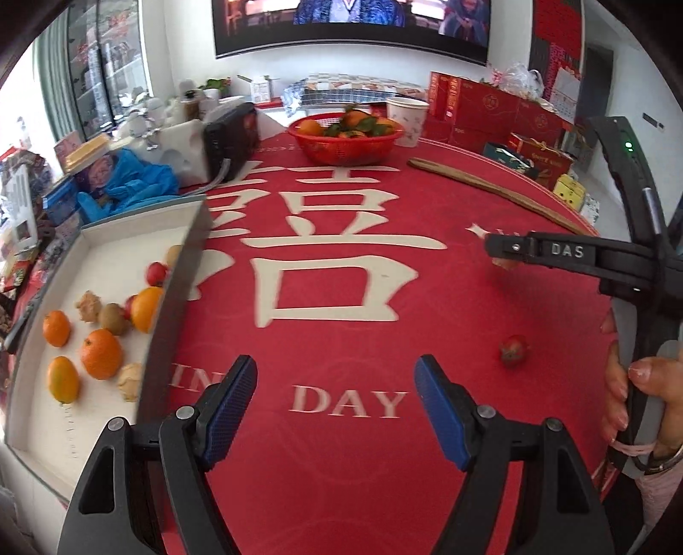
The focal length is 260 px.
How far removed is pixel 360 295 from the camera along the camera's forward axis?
0.629ft

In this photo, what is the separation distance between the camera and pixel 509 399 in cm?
13.5

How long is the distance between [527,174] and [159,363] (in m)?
1.433

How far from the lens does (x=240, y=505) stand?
3.96 inches

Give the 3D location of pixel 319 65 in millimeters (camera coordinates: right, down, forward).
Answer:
(-106, -1540, 1294)

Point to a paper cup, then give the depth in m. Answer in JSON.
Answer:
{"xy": [407, 120], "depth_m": 0.355}

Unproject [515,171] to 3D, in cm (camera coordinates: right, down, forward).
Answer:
(34.7, -23.2, 37.9)

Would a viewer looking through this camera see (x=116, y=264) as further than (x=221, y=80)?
No

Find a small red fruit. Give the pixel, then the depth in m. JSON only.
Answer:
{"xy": [513, 350], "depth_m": 0.144}

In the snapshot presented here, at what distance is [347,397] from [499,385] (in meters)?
0.103

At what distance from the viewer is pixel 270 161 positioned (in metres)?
0.357

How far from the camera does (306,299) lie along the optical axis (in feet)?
0.624

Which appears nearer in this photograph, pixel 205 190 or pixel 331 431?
pixel 331 431

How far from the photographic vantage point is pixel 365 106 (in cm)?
125.8

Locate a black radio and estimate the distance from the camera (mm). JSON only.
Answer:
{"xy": [231, 137], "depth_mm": 282}

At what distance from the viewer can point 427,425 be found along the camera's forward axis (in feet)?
0.432

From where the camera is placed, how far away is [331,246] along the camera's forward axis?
0.226 metres

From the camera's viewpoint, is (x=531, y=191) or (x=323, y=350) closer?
(x=323, y=350)

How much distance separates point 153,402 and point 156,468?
41 millimetres

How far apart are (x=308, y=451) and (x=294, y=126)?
401mm

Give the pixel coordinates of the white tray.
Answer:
[107, 252]
